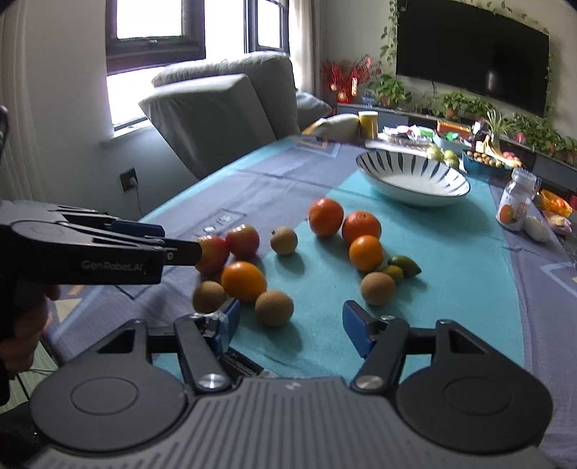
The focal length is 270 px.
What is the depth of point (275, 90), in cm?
66.8
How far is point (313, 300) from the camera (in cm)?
20.6
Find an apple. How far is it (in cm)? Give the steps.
Location: (242, 241)
Edge pixels: (236, 228), (252, 257)
Size in pixels = √((252 - 236)² + (257 - 228)²) = 33 px
Real size ≈ 3.0 cm
Depth = focal length · real size / size in pixels = 270 · 3.0 / 33 = 24.5 cm
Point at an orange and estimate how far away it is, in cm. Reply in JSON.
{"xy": [243, 280], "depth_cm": 19.3}
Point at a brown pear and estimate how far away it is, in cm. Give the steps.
Location: (274, 307)
Edge pixels: (254, 308), (294, 308)
Size in pixels = 294 - 254 = 40 px
Real size ≈ 2.7 cm
Depth = focal length · real size / size in pixels = 270 · 2.7 / 40 = 18.2 cm
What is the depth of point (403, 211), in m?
0.320
